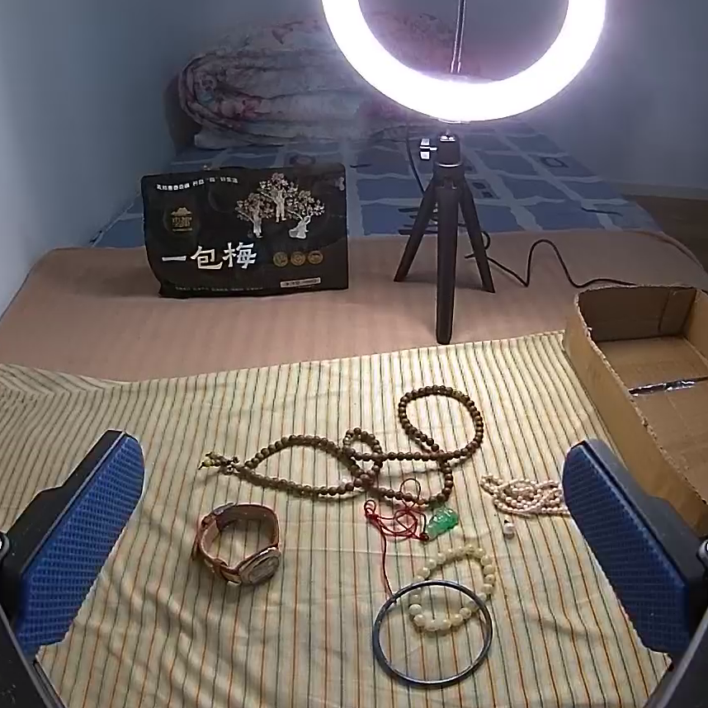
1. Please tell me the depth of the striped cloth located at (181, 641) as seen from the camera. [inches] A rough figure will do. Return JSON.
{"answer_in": 10}
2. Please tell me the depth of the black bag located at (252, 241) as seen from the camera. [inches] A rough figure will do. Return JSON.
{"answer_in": 23}
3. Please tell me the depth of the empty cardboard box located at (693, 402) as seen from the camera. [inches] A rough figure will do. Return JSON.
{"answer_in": 16}
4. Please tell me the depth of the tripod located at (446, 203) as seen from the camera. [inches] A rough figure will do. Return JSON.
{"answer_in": 20}
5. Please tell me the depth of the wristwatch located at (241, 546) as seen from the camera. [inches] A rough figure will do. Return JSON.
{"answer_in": 12}
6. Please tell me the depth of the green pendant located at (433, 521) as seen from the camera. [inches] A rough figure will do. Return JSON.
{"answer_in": 13}
